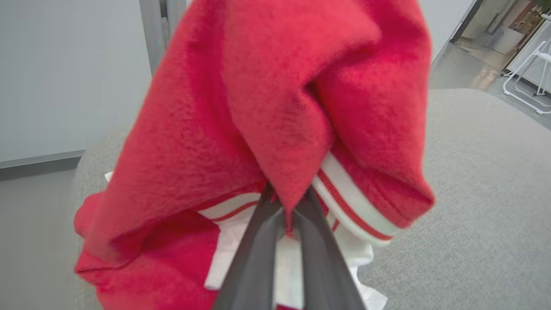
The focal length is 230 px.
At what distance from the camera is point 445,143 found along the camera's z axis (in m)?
0.396

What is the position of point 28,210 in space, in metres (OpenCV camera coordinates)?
(-0.561, 0.127, 0.495)

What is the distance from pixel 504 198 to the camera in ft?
1.016

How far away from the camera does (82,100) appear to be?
45.2cm

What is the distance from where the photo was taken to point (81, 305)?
16.1 cm

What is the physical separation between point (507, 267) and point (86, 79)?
0.699 meters

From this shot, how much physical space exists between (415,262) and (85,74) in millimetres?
599

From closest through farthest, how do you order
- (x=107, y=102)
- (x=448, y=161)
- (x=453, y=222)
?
(x=453, y=222) < (x=448, y=161) < (x=107, y=102)

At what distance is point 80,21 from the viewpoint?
1.198 feet

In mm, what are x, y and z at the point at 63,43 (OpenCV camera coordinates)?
(-364, -191, 377)

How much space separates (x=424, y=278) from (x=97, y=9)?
22.87 inches

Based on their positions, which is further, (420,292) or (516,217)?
(516,217)

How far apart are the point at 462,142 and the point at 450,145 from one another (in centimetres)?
3.3

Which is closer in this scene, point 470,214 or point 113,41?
point 470,214

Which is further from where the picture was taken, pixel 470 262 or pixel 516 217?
pixel 516 217

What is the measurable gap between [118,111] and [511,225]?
2.322ft

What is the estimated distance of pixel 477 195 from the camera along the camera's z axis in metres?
0.305

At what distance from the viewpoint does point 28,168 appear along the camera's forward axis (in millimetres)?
556

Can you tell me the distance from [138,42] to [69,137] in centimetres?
28.0

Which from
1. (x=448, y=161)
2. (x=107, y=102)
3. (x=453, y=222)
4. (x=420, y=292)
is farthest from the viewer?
(x=107, y=102)

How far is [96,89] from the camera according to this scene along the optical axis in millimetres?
448

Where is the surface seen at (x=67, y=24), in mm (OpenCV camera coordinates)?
(-343, -216, 361)

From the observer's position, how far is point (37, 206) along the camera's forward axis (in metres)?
0.508
